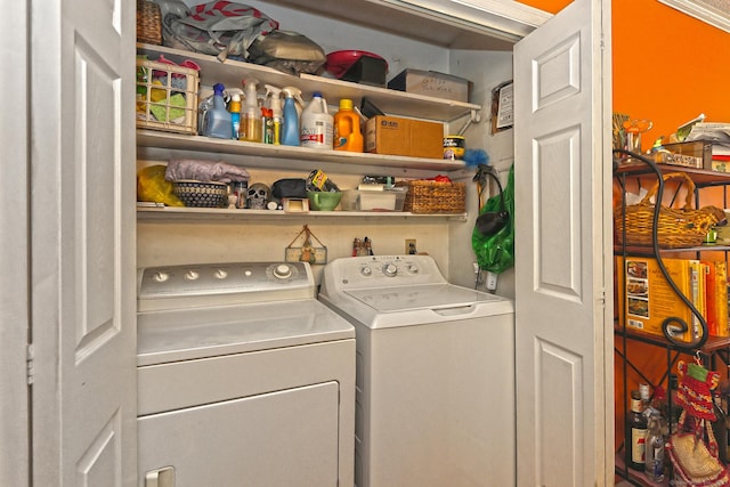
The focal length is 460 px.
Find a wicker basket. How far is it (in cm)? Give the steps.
Location: (668, 220)
Edges: (615, 225), (721, 216)
Size in the image = √((721 − 615)² + (225 − 216)²) = 106 px
Actual size ≈ 36.1 cm
Distance from the camera = focal length × actual size / size in the image = 460 × 36.1 / 106 = 156.7 cm
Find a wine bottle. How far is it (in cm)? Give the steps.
Location: (635, 433)
Edges: (635, 469), (637, 390)
Size in the image = √((637 − 635)² + (469 − 390)²) = 79 px
Actual size ≈ 28.8 cm
Distance from the camera = focal length × actual size / size in the image = 460 × 28.8 / 79 = 167.7 cm
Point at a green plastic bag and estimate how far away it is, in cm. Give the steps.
Location: (501, 240)
Edges: (491, 272), (512, 164)
Size in the image = √((512 − 491)² + (272 − 164)²) = 110 px
Actual size ≈ 41.6 cm
Distance from the camera = focal length × actual size / size in the image = 460 × 41.6 / 110 = 174.0 cm
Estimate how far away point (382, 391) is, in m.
1.387
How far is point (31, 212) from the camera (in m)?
0.778
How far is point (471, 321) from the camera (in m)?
1.529
